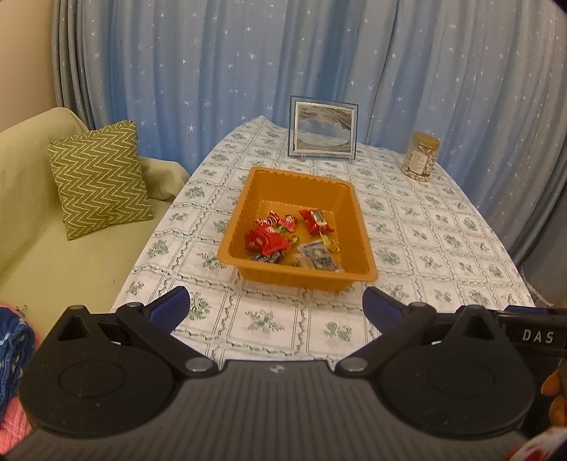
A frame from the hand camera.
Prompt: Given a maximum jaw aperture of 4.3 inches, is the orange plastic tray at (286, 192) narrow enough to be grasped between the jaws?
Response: No

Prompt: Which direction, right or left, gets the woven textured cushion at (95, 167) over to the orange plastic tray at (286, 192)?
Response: Right

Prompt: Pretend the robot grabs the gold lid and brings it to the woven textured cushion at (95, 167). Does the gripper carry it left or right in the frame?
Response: Left

